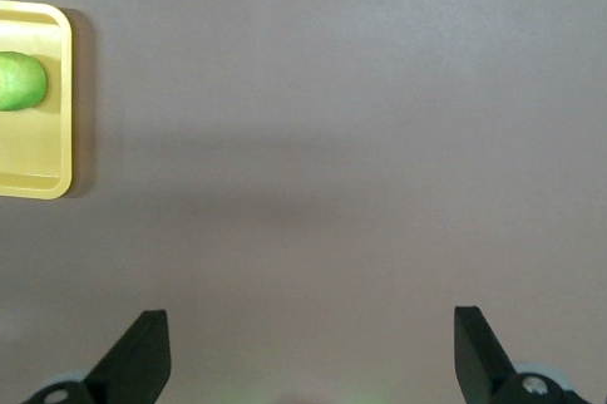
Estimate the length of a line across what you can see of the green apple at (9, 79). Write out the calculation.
Real span ≈ 7.3 cm
Edge pixels: (9, 52), (9, 109)
Span in pixels = 109 - 52 = 57 px
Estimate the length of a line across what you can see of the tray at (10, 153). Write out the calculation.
Real span ≈ 26.1 cm
Edge pixels: (5, 1), (5, 195)
Span in pixels = 195 - 1 = 194 px
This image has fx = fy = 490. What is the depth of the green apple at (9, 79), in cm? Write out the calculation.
Depth = focal length · real span / span in pixels = 490 · 7.3 / 57 = 62.8 cm
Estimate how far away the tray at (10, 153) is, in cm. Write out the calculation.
Depth = focal length · real span / span in pixels = 490 · 26.1 / 194 = 65.9 cm
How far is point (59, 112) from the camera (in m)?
0.67
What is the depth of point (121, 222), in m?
0.70
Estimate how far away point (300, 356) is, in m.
0.73
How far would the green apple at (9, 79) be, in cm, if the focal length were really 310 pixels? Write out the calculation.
Depth = focal length · real span / span in pixels = 310 · 7.3 / 57 = 39.7 cm
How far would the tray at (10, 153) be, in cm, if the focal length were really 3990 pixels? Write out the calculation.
Depth = focal length · real span / span in pixels = 3990 · 26.1 / 194 = 536.8 cm
